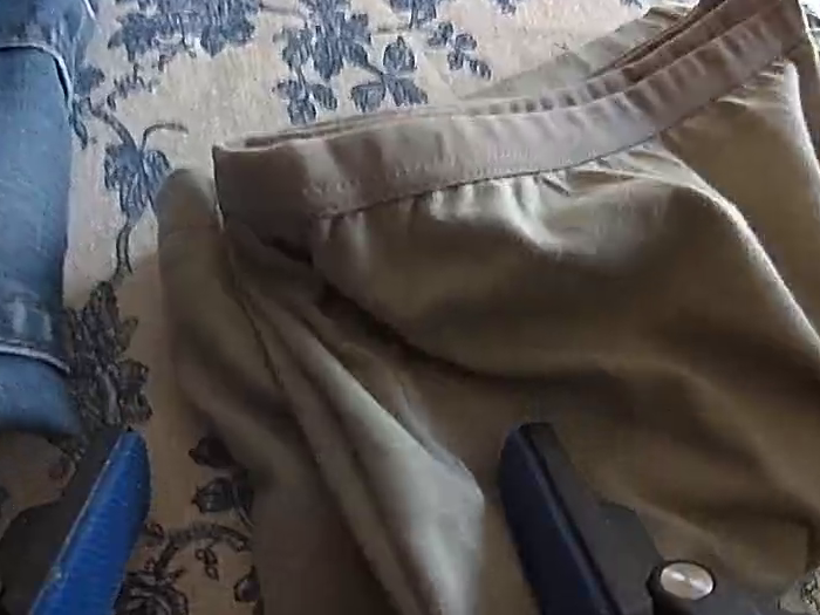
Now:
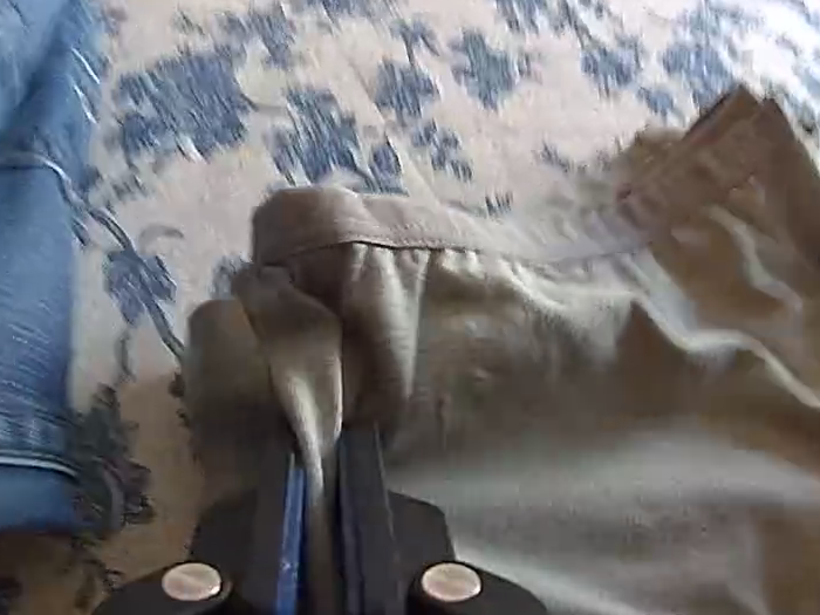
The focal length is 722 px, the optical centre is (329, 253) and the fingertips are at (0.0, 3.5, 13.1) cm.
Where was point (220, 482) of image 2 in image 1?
[223, 378]
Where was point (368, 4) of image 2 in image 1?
out of view
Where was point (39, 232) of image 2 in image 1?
[33, 113]
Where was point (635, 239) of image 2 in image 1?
[650, 128]
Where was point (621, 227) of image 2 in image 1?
[636, 116]
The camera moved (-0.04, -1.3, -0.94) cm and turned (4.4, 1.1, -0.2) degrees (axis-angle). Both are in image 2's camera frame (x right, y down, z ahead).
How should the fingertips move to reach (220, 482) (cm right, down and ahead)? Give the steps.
In image 1: (223, 378)
Lens distortion: too large to triangulate
Depth by eye ≈ 13.7 cm
Right of the camera ≈ -2.2 cm
Down from the camera ≈ 4.5 cm
From the fingertips = (right, down, depth) − fingertips = (-2.2, 4.5, 13.7) − (0.0, 3.5, 13.1) = (-2.2, 1.0, 0.6) cm
Would the fingertips close on that exact spot? maybe
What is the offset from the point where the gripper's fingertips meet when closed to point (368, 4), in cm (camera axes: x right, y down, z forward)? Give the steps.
In image 1: out of view, so can't triangulate
Depth by eye ≈ 29.2 cm
Right of the camera ≈ 1.6 cm
Down from the camera ≈ -10.5 cm
From the fingertips = (right, down, depth) − fingertips = (1.6, -10.5, 29.2) − (0.0, 3.5, 13.1) = (1.6, -14.0, 16.1) cm
Would the fingertips close on that exact spot? no
